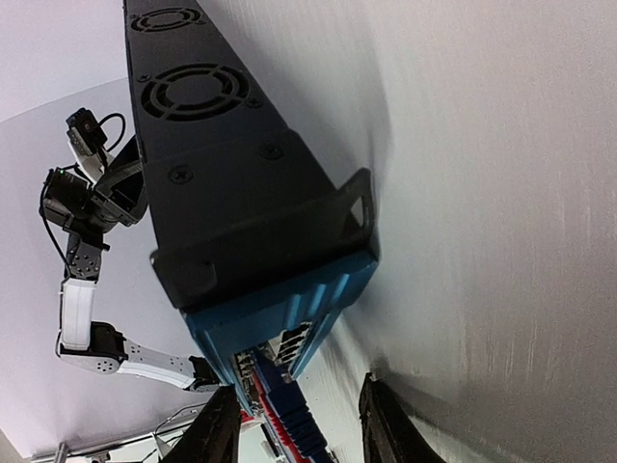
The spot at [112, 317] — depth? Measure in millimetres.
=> 808
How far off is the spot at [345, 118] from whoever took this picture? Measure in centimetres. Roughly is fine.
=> 7
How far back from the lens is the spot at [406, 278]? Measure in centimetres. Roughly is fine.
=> 6
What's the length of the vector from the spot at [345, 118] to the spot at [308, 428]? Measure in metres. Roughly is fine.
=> 0.08
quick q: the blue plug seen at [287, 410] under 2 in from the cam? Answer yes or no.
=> No.
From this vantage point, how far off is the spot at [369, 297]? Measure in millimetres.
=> 82
